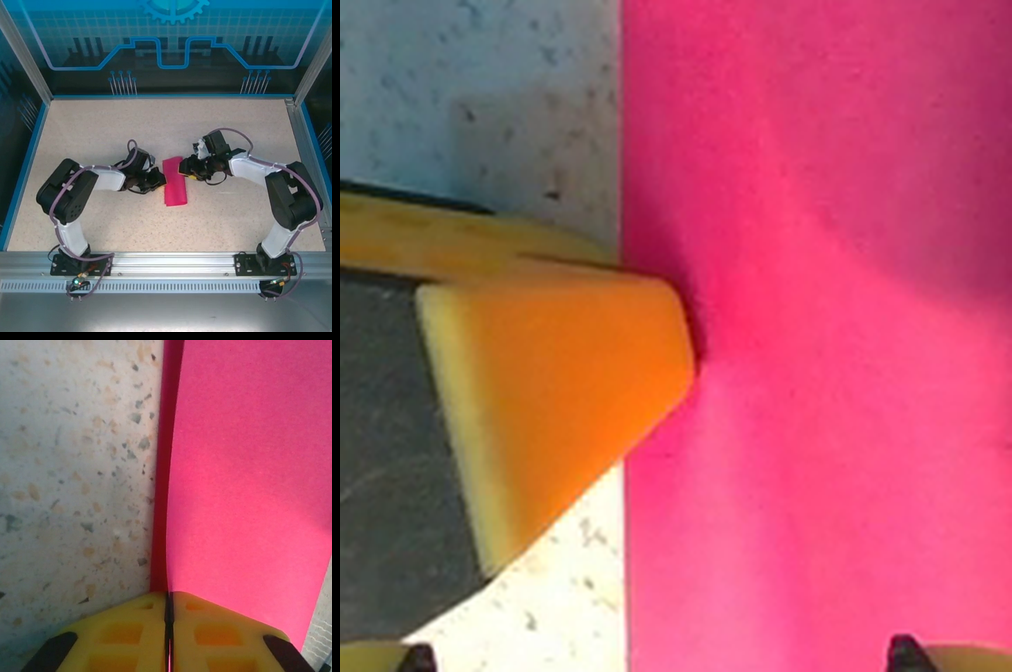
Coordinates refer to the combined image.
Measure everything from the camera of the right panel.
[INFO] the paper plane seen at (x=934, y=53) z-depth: 123 millimetres
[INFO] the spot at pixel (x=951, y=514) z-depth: 140 millimetres
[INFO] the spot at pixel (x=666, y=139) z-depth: 169 millimetres
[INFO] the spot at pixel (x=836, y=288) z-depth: 143 millimetres
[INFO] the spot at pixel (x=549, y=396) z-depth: 158 millimetres
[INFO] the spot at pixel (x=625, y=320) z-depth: 166 millimetres
